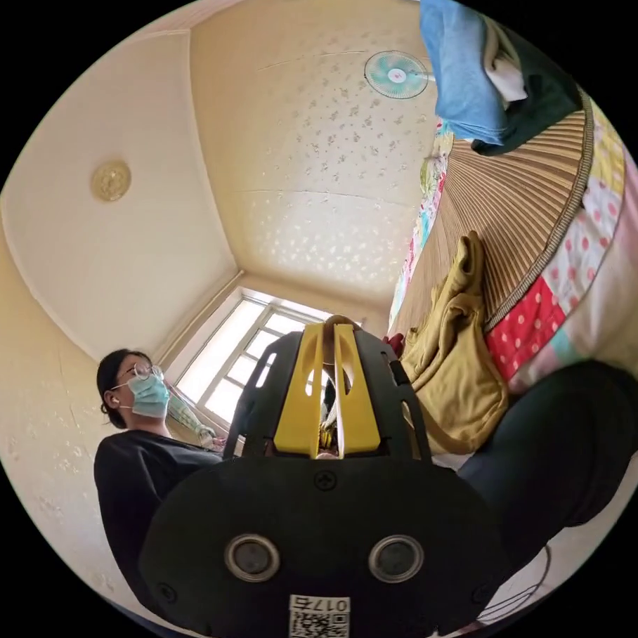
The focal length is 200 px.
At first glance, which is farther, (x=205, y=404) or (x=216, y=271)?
(x=216, y=271)

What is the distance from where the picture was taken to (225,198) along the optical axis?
2058 millimetres

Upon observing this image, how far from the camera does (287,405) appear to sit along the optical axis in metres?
0.070

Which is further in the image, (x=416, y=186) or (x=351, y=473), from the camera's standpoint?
(x=416, y=186)

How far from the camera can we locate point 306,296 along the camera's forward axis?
8.731 ft

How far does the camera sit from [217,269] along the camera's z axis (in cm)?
274.6

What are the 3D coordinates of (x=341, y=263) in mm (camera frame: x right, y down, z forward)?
(249, -631, 2203)

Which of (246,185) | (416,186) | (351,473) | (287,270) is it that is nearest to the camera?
(351,473)

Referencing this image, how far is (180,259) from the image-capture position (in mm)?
2102

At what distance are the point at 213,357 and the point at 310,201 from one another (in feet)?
7.295

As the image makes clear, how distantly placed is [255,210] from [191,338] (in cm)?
181.6

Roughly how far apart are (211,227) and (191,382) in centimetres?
207.9

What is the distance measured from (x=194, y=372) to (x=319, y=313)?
1.846 meters

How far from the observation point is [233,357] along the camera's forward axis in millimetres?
2386

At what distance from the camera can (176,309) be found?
2271 mm

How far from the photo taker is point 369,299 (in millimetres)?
2432

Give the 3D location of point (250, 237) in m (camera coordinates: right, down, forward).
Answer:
(-0.910, -1.087, 2.422)

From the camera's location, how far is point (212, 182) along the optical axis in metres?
1.922

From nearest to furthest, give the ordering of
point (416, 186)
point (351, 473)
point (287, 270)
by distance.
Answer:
point (351, 473), point (416, 186), point (287, 270)

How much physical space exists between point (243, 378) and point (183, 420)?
2.828ft

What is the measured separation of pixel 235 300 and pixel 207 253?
843 millimetres

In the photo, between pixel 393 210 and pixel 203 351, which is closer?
pixel 393 210

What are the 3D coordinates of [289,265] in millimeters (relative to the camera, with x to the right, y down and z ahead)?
(-386, -707, 2539)
